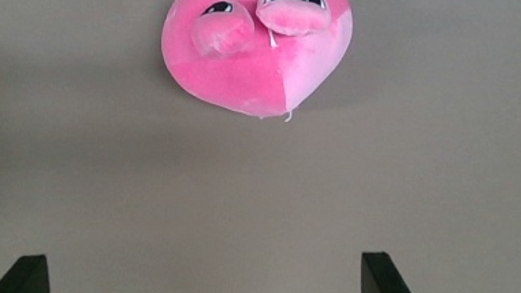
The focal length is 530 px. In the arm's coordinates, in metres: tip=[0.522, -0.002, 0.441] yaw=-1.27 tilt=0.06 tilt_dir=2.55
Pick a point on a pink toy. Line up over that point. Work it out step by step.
Pink toy: pixel (257, 32)
Where the gripper would land: (240, 84)
Error right in the picture ≈ 0.016 m
Error up in the picture ≈ 0.047 m
Picture right, in the arm's axes = (cos(yaw), sin(yaw)) = (cos(-1.27), sin(-1.27)) = (0.296, -0.955)
Picture up, in the arm's axes = (-sin(yaw), cos(yaw)) = (0.955, 0.296)
Move = error right * picture right + error up * picture up = 0.016 * (0.296, -0.955) + 0.047 * (0.955, 0.296) = (0.050, -0.001) m
New position = tip + move = (0.522, -0.002) + (0.050, -0.001) = (0.572, -0.003) m
Distance to move = sqrt(0.050^2 + (-0.001)^2) = 0.050 m
Lined up before the move (within 0.02 m)? 0.050 >= 0.02, so no
